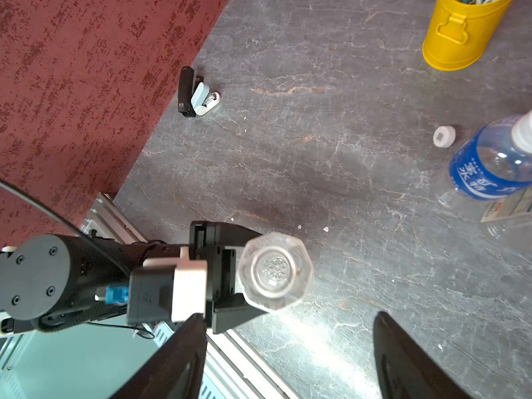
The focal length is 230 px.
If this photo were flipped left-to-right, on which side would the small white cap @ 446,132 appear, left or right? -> Left.
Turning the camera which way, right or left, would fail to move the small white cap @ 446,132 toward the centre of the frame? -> Left.
